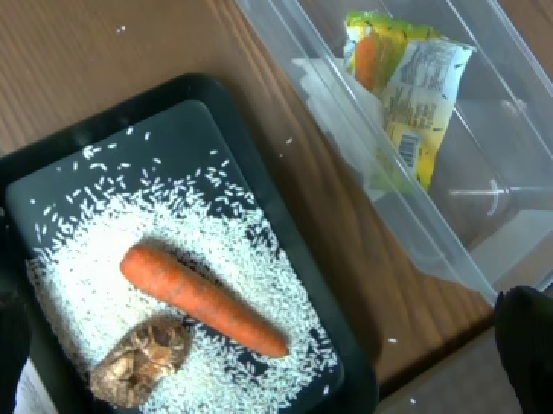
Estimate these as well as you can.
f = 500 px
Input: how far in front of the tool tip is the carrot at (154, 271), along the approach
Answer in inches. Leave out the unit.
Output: 7.4
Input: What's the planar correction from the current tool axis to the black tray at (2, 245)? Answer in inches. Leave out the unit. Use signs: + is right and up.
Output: -7.0, -5.5
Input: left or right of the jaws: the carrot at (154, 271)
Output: left
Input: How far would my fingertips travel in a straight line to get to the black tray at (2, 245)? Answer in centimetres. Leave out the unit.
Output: 30.0
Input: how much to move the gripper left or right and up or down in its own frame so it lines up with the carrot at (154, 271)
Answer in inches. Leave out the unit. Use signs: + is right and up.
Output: -2.9, -6.0
